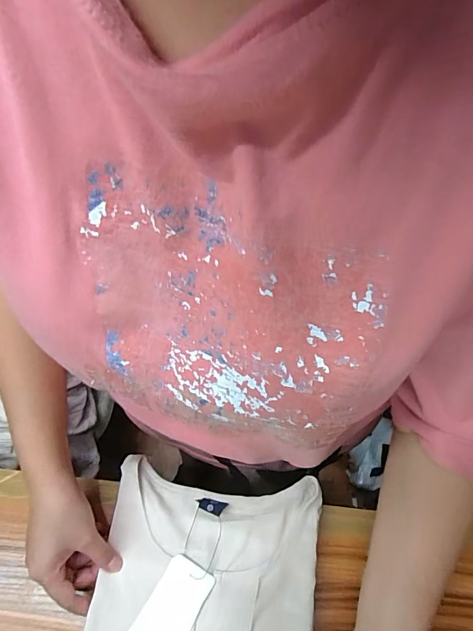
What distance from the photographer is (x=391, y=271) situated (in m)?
0.16

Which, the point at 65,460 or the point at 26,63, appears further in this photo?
the point at 65,460

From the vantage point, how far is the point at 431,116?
13.5 cm

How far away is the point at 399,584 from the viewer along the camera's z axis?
10.87 inches

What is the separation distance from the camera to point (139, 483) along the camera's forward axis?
41.6cm

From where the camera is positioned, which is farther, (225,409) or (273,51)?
(225,409)

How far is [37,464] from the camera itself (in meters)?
0.35

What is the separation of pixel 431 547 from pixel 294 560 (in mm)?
138

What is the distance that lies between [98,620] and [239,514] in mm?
159

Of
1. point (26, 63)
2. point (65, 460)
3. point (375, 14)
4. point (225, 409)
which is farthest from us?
point (65, 460)

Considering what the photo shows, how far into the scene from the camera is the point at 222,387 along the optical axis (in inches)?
8.96

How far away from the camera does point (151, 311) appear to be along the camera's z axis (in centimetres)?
22.6

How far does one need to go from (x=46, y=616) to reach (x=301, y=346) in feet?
1.29

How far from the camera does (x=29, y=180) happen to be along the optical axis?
0.651 feet

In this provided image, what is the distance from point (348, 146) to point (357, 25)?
0.102 ft

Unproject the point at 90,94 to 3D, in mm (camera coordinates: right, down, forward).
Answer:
(-54, -81, 174)

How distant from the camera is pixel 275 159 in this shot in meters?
0.16

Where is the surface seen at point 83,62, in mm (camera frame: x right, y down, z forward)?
(-54, -88, 167)

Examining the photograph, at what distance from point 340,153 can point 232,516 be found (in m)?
0.35

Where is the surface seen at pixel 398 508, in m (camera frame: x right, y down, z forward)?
(0.126, 0.151, 0.291)

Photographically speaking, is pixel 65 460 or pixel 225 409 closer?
pixel 225 409

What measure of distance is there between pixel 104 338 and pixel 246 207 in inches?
4.67

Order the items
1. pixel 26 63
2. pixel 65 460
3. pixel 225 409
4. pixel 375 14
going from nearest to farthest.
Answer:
pixel 375 14 < pixel 26 63 < pixel 225 409 < pixel 65 460
